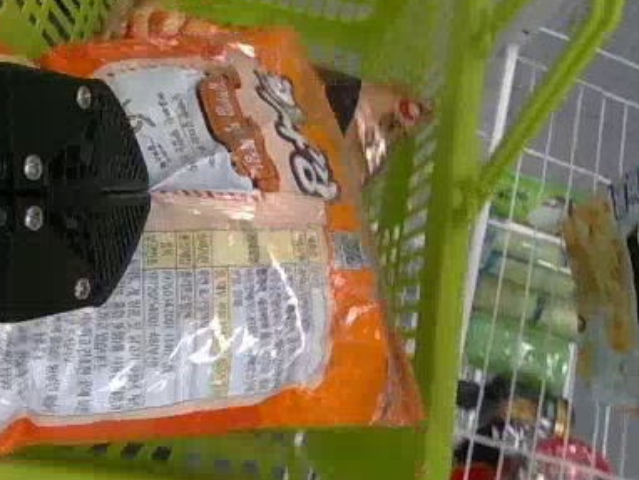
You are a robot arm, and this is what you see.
[request] distance from camera to the spot at pixel (46,102)?
[reply] 13.7 cm
[request] Would you say the spot at pixel (437,477) sits under 20 cm away from the camera? (Y/N)
[reply] N
[request] Guess how far the spot at pixel (638,229) is from the lens.
[reply] 45.3 cm
